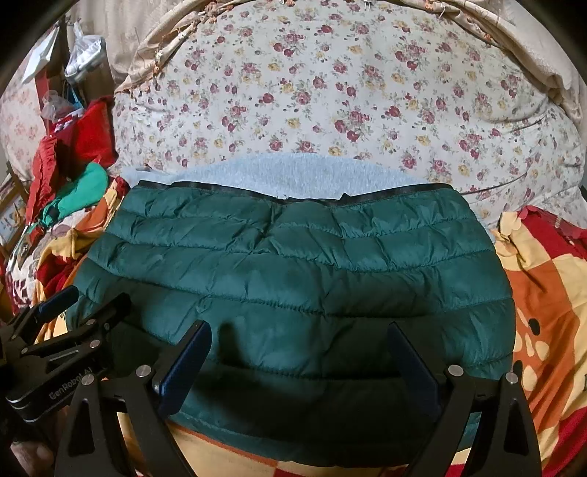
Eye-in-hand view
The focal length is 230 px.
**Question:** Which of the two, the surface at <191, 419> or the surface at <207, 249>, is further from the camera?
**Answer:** the surface at <207, 249>

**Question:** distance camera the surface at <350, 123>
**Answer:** about 0.359 m

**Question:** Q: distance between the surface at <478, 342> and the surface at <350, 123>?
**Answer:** about 0.399 m

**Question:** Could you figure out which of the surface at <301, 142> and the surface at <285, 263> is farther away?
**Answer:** the surface at <301, 142>

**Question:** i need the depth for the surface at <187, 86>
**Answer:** about 0.410 m

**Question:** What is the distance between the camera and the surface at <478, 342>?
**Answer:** about 0.108 m

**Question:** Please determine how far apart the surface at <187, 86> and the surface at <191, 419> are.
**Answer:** about 0.665 m

